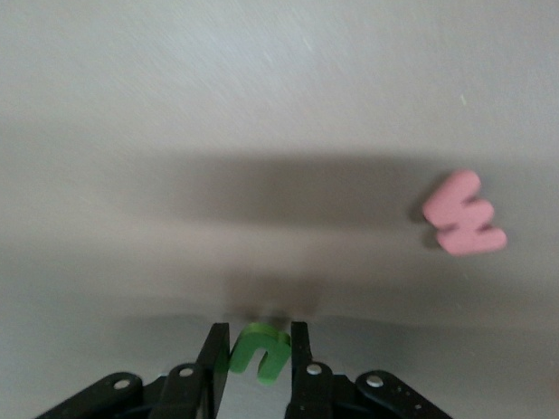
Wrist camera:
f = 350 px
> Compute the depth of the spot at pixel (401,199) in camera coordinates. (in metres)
0.150 metres
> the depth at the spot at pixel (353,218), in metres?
0.153 metres
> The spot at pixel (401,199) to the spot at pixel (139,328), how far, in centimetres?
13.9 centimetres
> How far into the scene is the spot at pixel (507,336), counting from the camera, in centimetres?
16.5 centimetres
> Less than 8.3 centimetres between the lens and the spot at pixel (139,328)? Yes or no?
No
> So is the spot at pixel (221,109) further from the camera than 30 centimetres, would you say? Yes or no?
No
